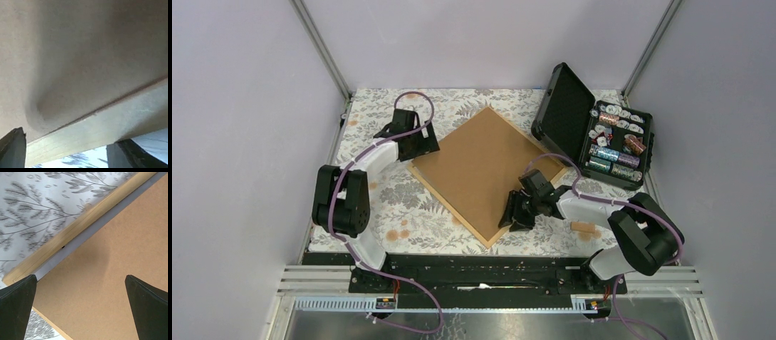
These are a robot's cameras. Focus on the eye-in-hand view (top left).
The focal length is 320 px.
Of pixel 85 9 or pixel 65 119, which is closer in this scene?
pixel 85 9

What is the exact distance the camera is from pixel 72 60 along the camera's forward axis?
0.397ft

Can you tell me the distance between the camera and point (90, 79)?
0.406ft

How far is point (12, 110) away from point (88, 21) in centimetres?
8.5

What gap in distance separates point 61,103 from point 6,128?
61 mm

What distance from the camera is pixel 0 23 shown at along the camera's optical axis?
0.127 meters

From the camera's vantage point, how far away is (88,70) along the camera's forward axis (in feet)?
0.397

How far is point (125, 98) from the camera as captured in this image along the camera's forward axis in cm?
12.1

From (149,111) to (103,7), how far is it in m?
0.043

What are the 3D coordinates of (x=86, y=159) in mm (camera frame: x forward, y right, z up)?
(176, 1, -42)

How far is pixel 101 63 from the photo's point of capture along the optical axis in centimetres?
11.5

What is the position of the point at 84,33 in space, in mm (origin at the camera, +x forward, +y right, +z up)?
(109, 0, 17)

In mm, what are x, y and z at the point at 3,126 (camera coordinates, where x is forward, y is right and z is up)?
(189, -48, -25)

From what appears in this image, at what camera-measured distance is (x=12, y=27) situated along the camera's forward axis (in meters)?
0.125

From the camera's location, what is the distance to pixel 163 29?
9.2 centimetres

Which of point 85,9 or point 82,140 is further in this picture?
point 82,140

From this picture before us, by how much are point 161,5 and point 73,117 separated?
0.245ft

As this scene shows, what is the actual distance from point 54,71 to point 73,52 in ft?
0.054

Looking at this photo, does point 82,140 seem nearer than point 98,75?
No

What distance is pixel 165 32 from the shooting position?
0.093m
